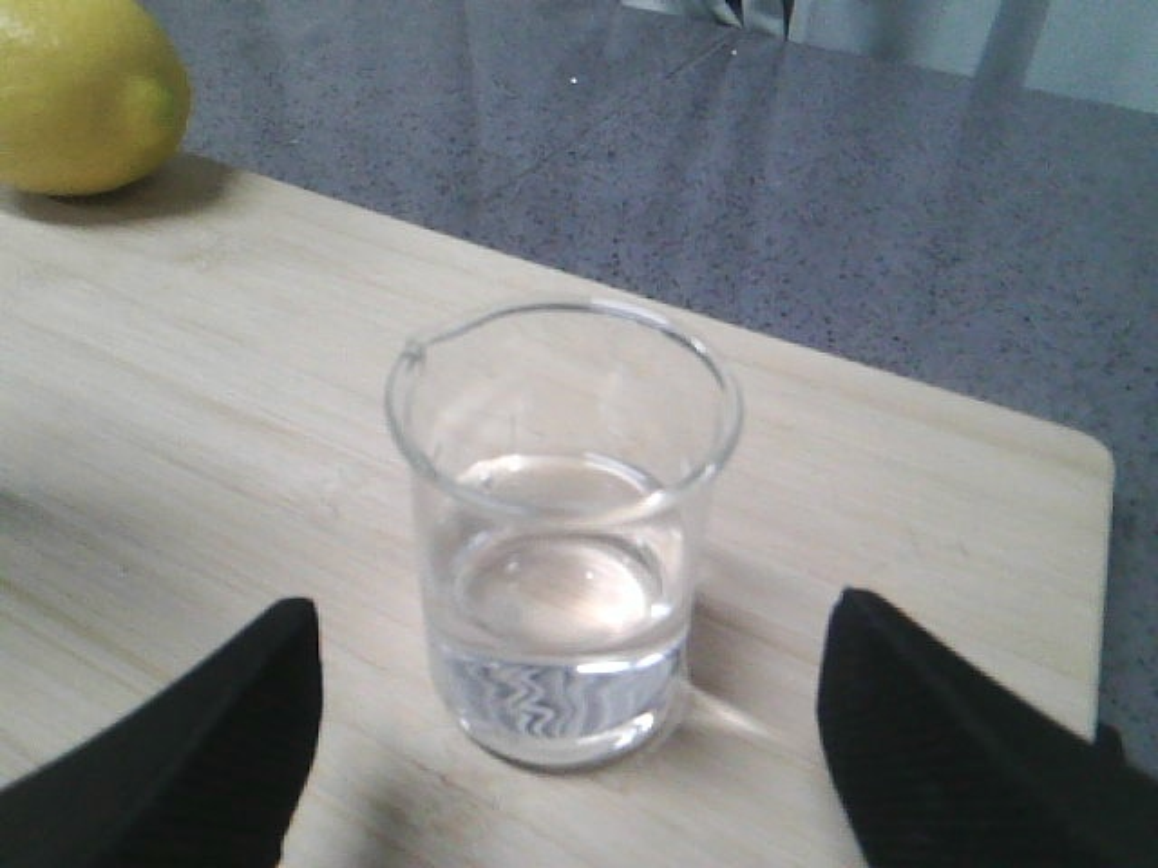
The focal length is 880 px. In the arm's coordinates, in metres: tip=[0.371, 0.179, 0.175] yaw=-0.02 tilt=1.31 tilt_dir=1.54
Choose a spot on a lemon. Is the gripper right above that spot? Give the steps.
Lemon: at (94, 82)
Where the gripper would land: (585, 807)
Gap right in the image ≈ -0.134 m
Gap up in the image ≈ 0.179 m
Image right, in the arm's axes = (cos(yaw), sin(yaw)) = (cos(-0.02), sin(-0.02)) = (1.000, -0.020)
Image up, in the arm's axes = (-sin(yaw), cos(yaw)) = (0.020, 1.000)
Move = gap right × image right + gap up × image up = -0.134 × (1.000, -0.020) + 0.179 × (0.020, 1.000) = (-0.130, 0.182) m
Target = tip + move = (0.371, 0.179) + (-0.130, 0.182) = (0.241, 0.361) m
Distance to move = √((-0.130)² + 0.182²) = 0.224 m
Lined up (within 0.02 m)? 0.224 ≥ 0.02, so no
